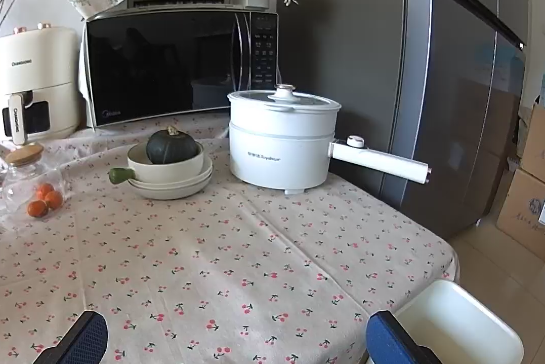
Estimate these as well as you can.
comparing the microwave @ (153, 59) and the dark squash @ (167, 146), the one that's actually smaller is the dark squash.
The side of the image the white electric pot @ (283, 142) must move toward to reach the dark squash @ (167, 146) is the left.
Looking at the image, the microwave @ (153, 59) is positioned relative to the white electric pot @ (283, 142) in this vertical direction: up.
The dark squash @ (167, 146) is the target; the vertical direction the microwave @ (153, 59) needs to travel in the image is down.
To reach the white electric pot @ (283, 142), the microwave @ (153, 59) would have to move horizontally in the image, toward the right.
